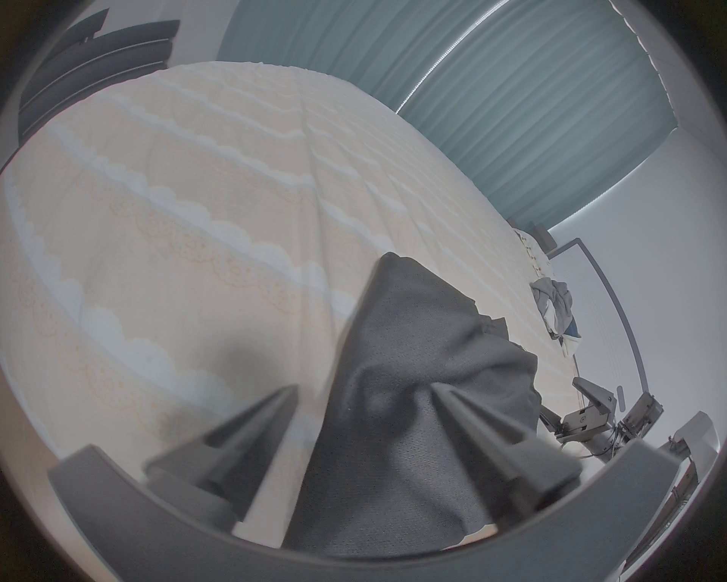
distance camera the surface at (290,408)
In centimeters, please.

The depth is 7.6 cm.

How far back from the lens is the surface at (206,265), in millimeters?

Somewhere near 81 mm.

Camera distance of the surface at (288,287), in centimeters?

It's 10.1 cm away.

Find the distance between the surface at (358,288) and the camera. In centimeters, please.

About 12.8 cm from the camera.

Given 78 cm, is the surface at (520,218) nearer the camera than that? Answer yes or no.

No

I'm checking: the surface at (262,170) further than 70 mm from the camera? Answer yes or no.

Yes

